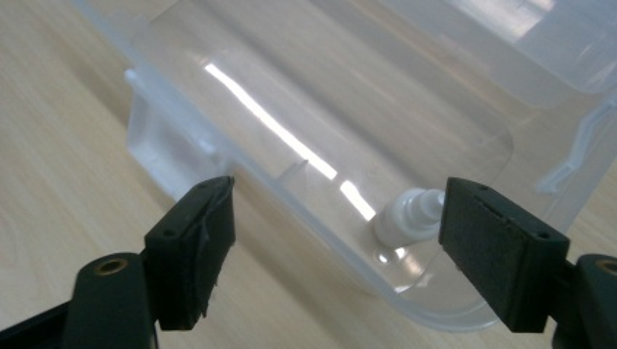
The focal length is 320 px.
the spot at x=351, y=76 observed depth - 26.5 centimeters
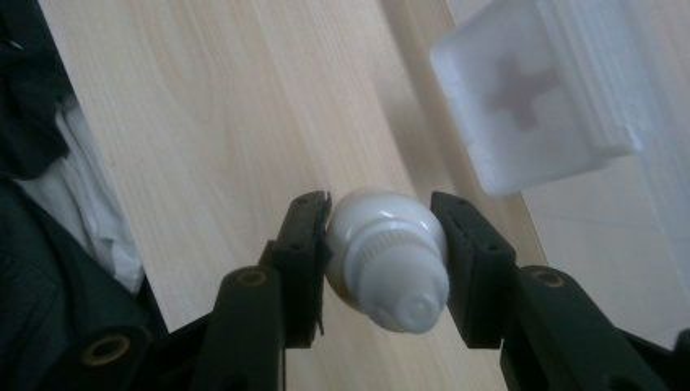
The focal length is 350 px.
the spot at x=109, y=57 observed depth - 19.1 centimeters
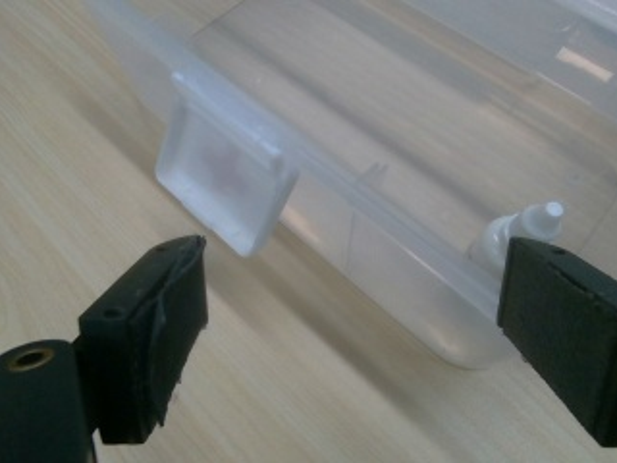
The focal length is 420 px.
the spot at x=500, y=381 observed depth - 21.5 centimeters
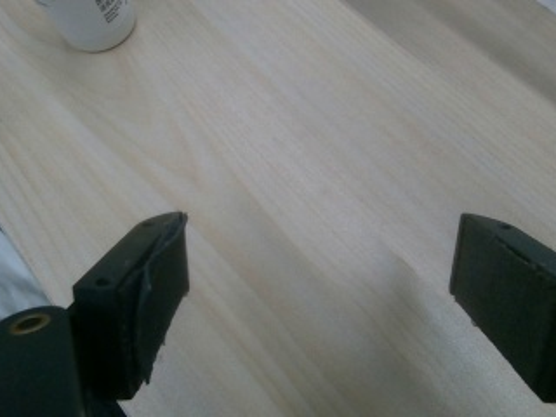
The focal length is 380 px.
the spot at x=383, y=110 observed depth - 14.0 centimeters
